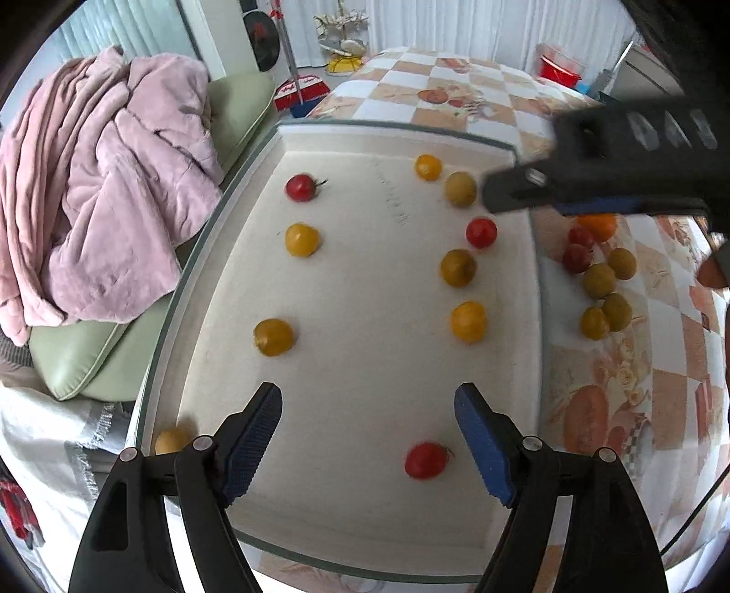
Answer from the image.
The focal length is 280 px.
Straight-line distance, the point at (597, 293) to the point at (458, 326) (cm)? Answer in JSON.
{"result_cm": 11.6}
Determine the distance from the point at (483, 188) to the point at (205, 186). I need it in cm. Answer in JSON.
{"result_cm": 46.4}
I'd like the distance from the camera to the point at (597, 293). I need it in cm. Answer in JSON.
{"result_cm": 14.9}
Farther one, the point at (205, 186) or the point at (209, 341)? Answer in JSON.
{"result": "point at (205, 186)"}
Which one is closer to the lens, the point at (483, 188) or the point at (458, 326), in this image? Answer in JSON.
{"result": "point at (483, 188)"}
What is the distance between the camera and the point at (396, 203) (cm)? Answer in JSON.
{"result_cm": 19.5}
